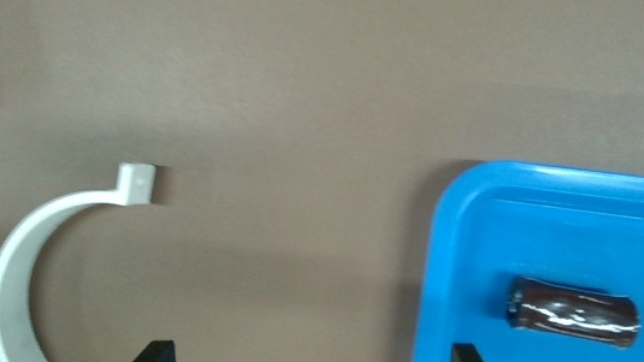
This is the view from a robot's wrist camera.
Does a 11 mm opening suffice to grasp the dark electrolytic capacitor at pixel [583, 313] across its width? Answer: no
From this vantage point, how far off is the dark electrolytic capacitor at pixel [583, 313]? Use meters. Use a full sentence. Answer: From the lens, the dark electrolytic capacitor at pixel [583, 313] is about 0.248 m away.
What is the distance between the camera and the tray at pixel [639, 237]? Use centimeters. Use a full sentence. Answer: Along the camera's viewing axis, the tray at pixel [639, 237] is 26.4 cm out.
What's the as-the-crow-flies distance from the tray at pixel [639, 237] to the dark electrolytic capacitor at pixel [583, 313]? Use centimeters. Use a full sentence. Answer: Measured in 3D, the distance from the tray at pixel [639, 237] to the dark electrolytic capacitor at pixel [583, 313] is 5.9 cm.
